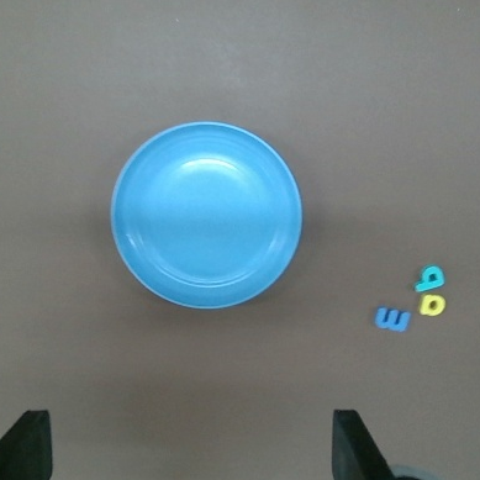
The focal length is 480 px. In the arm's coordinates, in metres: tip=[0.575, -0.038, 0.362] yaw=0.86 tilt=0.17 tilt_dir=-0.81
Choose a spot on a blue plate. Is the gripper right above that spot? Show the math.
Blue plate: at (207, 206)
Where the gripper would land: (218, 213)
Gap right in the picture ≈ -0.012 m
Gap up in the picture ≈ 0.007 m
Picture right, in the arm's axes = (cos(yaw), sin(yaw)) = (cos(0.86), sin(0.86)) = (0.652, 0.758)
Picture up, in the arm's axes = (-sin(yaw), cos(yaw)) = (-0.758, 0.652)
Move = gap right * picture right + gap up * picture up = -0.012 * (0.652, 0.758) + 0.007 * (-0.758, 0.652) = (-0.013, -0.005) m
New position = tip + move = (0.575, -0.038) + (-0.013, -0.005) = (0.562, -0.043) m
Distance to move = sqrt((-0.013)^2 + (-0.005)^2) = 0.014 m
Lined up (within 0.02 m)? 0.014 < 0.02, so yes
